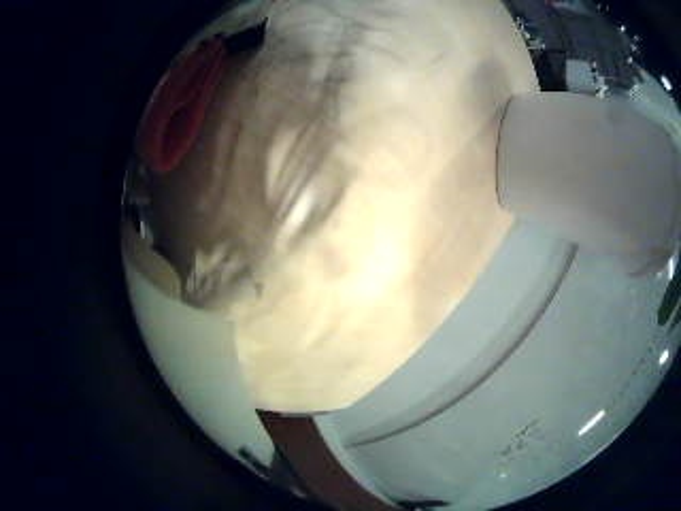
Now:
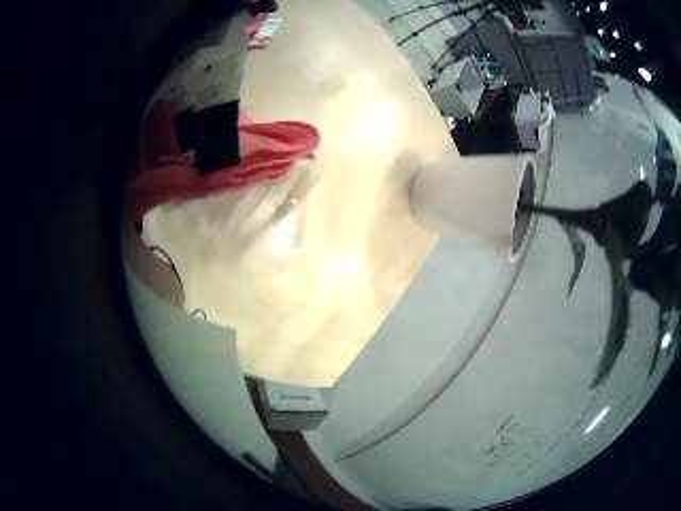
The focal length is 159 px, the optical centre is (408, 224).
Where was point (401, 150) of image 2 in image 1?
[485, 52]
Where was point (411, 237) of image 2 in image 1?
[487, 223]
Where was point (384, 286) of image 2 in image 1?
[433, 307]
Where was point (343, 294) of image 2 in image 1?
[365, 336]
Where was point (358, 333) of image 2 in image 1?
[387, 365]
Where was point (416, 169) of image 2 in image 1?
[506, 95]
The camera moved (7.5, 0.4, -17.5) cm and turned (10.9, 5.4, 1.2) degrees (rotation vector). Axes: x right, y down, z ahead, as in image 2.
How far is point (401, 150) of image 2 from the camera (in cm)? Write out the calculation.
Same point in image 1: (485, 52)
Lens distortion: too large to triangulate
Depth by eye ~ 30.0 cm
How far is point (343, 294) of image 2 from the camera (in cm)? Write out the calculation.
Same point in image 1: (365, 336)
Lens distortion: too large to triangulate
Depth by eye ~ 28.8 cm
